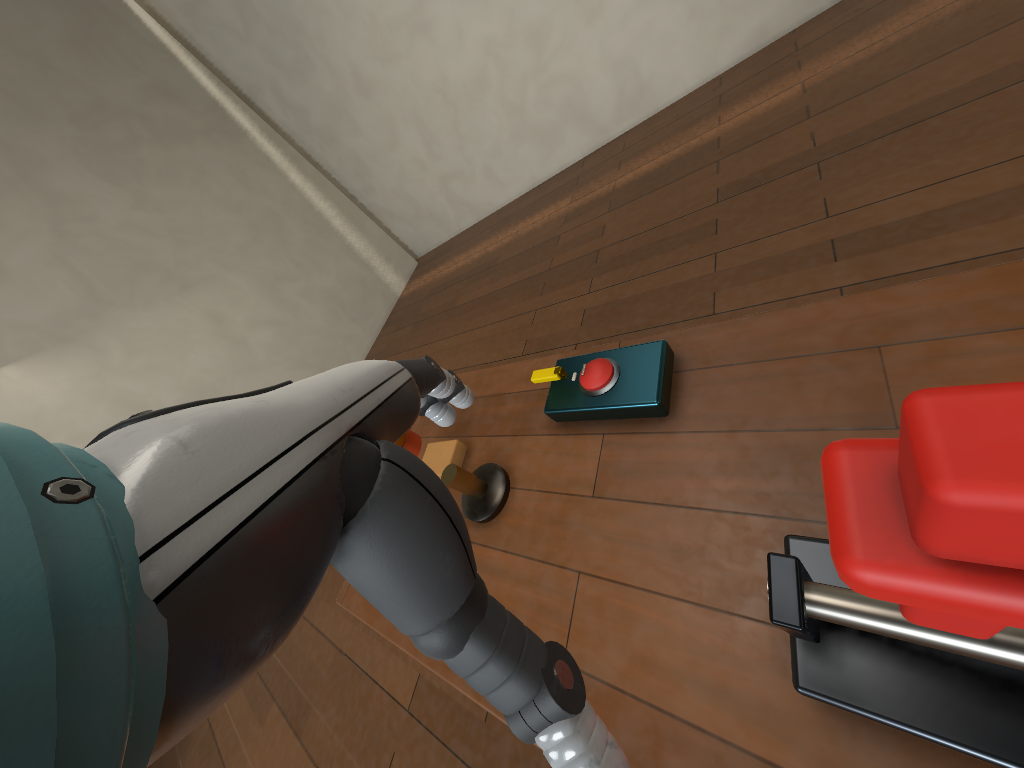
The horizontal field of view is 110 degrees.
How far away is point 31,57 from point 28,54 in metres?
0.021

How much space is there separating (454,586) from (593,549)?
66.1cm

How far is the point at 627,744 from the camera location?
1.636 feet

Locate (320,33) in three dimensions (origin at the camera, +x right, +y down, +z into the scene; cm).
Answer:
(-175.6, -321.4, 329.2)

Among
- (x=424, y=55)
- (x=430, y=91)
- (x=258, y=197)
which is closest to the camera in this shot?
(x=424, y=55)

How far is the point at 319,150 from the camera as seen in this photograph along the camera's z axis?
4.367 meters

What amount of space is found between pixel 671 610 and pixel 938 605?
1.683 ft

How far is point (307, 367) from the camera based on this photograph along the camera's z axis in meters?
4.106

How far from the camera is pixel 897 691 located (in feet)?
1.088

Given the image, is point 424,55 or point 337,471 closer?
point 337,471

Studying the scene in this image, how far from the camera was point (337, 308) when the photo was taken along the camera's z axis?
14.544ft

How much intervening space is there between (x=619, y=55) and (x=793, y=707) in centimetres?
388.3

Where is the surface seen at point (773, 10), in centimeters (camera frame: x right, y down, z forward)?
(177.1, -252.9, 243.1)

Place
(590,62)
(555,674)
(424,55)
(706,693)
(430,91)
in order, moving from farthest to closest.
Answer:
(430,91) > (424,55) > (590,62) > (706,693) > (555,674)

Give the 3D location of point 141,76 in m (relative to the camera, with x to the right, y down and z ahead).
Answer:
(-3.437, -2.853, 3.331)

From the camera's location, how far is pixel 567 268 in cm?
270.7

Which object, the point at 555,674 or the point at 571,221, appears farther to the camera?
the point at 571,221

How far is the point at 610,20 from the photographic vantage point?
2.691 metres

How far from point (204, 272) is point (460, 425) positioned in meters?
3.896

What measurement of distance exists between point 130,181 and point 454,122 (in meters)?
2.974

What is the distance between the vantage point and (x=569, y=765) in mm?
88

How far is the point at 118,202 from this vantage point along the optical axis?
10.265ft

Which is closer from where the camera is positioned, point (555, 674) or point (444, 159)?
point (555, 674)
